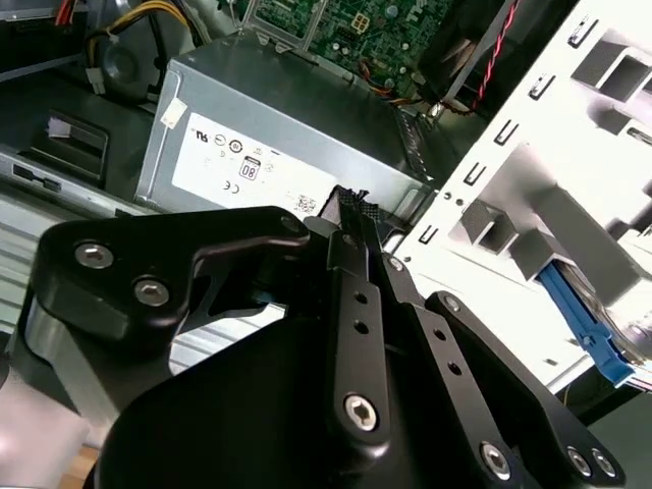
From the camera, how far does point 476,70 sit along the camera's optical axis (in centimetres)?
17.4

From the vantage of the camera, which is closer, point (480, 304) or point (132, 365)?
point (132, 365)

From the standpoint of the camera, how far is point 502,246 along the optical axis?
0.354m

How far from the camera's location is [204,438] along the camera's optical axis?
0.057m

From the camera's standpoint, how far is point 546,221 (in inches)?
14.01

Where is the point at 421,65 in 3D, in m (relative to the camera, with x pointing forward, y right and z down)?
(0.245, 0.059, -0.108)

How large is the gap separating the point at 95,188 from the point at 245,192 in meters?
0.079

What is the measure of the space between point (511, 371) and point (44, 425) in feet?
1.473

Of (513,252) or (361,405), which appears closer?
(361,405)

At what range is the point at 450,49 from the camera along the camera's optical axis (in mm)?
222

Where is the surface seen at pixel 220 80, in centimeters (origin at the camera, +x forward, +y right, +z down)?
(18.6, -4.8, -7.5)

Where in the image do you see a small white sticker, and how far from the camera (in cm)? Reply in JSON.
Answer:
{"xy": [173, 114], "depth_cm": 19.4}

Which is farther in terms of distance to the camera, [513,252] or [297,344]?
[513,252]

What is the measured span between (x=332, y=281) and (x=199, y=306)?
0.032 meters

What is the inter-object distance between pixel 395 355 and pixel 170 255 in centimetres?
5.4

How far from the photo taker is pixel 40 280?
0.068m

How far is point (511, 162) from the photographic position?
1.158ft

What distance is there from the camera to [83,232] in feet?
0.250
